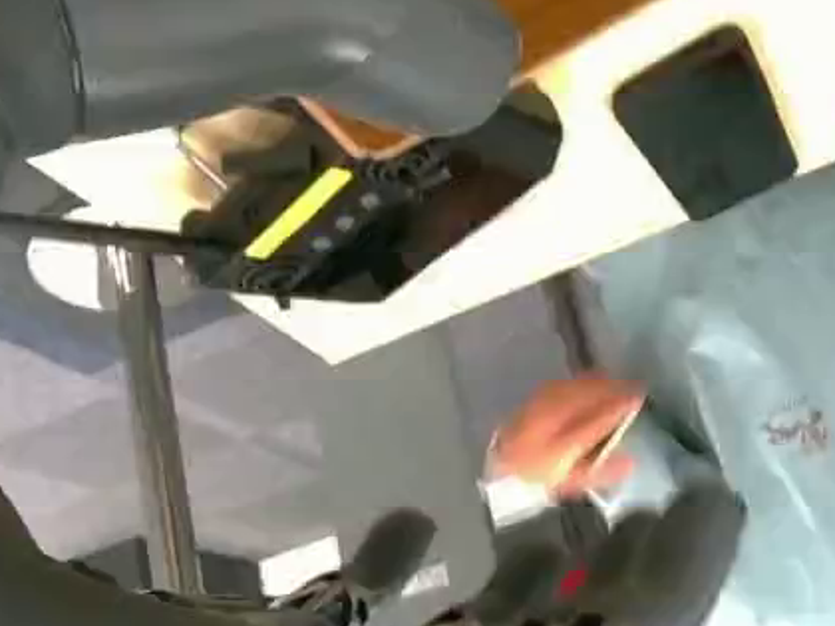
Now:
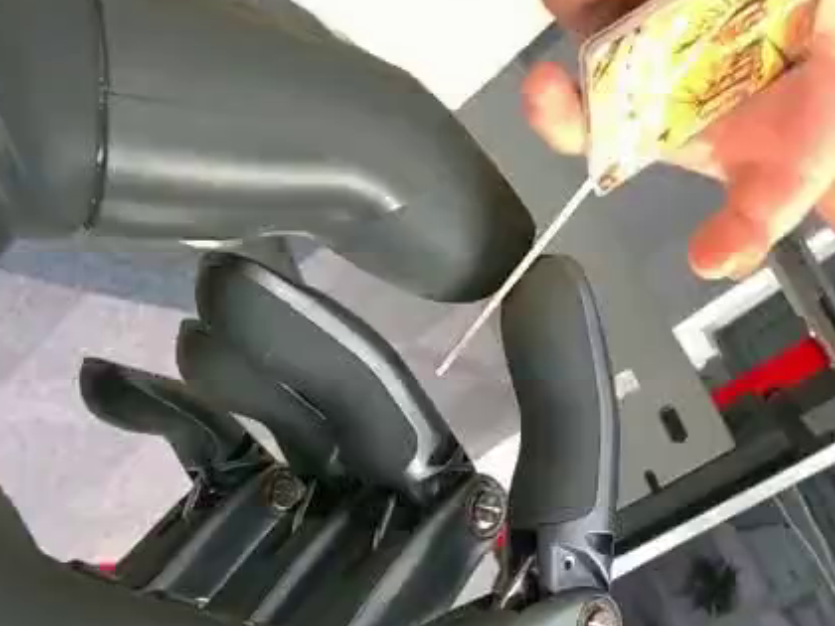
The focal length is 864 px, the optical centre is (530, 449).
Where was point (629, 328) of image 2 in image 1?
[457, 519]
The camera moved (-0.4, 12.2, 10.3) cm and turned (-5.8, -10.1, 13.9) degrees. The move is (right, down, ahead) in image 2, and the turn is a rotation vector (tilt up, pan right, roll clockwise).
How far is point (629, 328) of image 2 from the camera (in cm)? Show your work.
Same point in image 1: (457, 519)
Lens distortion: small
Corrected for the turn = (457, 519) rotated by (5.8, 10.1, -13.9) degrees = (617, 429)
Shift in y = 429 - 328 = 101 px
Pixels from centre = 429 - 449 = -20 px
Depth = (focal length · move down - pixels from centre · move ahead) / shift = (864 · 12.2 - (-20) · 10.3) / 101 = (10540.8 - (-206)) / 101 = 10746.8 / 101 = 106.4 cm
